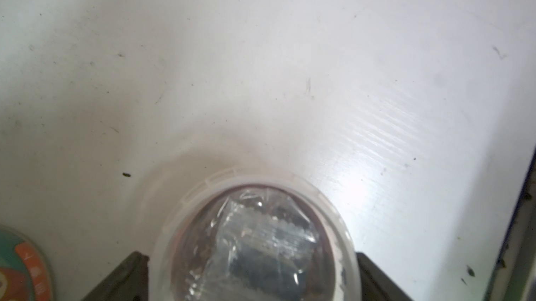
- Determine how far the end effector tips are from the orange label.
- 11.8 cm.
